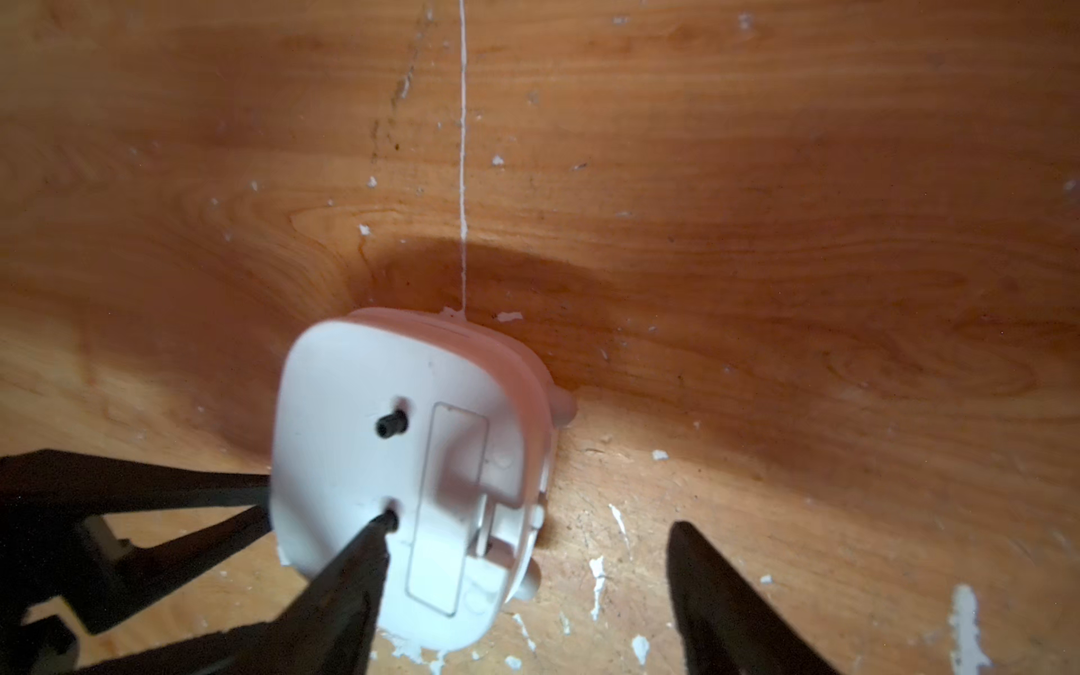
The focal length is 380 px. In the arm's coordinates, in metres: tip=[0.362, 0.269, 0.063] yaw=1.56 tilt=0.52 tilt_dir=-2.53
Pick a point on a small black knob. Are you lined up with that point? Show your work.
Small black knob: at (391, 425)
Going straight down, the gripper lands at: (547, 514)
Error right in the image ~ -0.042 m
Error up in the image ~ 0.025 m
Image right, in the arm's axes = (cos(yaw), sin(yaw)) = (cos(1.56), sin(1.56)) = (0.011, 1.000)
Image up, in the arm's axes = (-sin(yaw), cos(yaw)) = (-1.000, 0.011)
Move = error right * image right + error up * image up = -0.042 * (0.011, 1.000) + 0.025 * (-1.000, 0.011) = (-0.025, -0.042) m
Target = tip + move = (0.362, 0.269) + (-0.025, -0.042) = (0.337, 0.227) m
Distance to move = sqrt((-0.025)**2 + (-0.042)**2) = 0.049 m
Lined up (within 0.02 m)? 0.049 >= 0.02, so no
